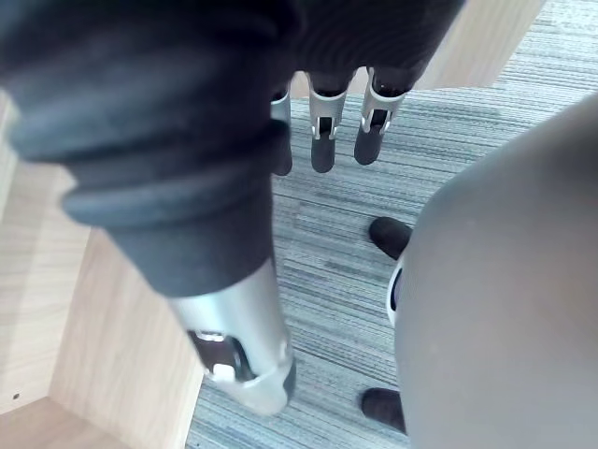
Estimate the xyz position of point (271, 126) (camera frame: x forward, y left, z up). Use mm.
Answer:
(53, 4, 20)

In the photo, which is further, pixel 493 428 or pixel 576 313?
pixel 493 428

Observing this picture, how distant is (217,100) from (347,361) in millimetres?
624

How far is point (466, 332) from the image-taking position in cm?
12.1

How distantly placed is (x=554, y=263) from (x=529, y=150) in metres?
0.054

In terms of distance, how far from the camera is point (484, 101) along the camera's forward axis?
1.833ft

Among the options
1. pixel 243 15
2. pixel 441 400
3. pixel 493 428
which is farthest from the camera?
pixel 441 400

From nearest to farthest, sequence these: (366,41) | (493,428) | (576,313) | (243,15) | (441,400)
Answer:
(243,15), (366,41), (576,313), (493,428), (441,400)

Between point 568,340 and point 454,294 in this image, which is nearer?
point 568,340

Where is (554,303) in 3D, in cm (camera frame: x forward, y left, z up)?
(9.5, -8.8, -2.3)

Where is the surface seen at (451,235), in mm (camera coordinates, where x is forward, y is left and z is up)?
(138, -78, 0)

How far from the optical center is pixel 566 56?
1.723 feet

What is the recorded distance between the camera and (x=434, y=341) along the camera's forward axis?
0.451 ft

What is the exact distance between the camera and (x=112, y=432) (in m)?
0.626

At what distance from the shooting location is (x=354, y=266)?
1.961ft

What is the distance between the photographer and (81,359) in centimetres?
66.7

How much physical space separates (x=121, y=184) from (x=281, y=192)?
2.022ft

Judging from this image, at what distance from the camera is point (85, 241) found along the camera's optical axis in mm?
688

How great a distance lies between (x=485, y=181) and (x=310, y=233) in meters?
0.497

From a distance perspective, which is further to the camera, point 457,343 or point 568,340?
point 457,343

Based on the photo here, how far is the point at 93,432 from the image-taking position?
61.4 centimetres

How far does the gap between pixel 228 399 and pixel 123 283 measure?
1.169 feet

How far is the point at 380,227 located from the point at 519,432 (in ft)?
1.611
